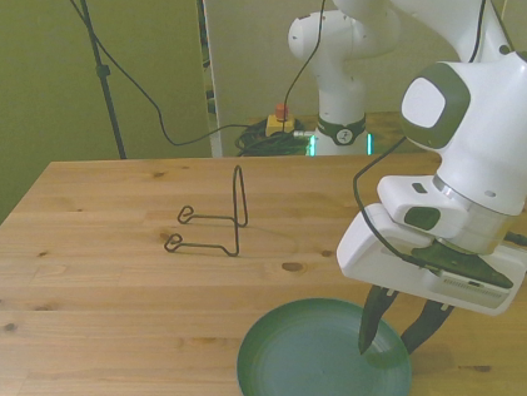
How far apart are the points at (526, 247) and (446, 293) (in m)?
0.10
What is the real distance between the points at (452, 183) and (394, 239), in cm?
7.7
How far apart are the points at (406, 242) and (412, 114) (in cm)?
13.2
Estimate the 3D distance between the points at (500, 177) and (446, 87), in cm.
10.1
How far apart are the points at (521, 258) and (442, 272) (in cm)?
8.2
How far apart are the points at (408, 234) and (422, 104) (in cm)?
13.3
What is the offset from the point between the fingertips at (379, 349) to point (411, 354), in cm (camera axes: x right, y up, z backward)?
3.3, -0.3, 1.0
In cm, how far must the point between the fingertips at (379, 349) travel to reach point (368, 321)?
5.6
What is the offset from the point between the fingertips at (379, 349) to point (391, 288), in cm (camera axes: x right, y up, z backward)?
0.0, 8.0, 5.2
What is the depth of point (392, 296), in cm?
51.9
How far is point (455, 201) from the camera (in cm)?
45.2
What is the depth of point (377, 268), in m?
0.49
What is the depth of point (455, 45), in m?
0.63
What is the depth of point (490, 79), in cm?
44.2
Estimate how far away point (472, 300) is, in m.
0.52
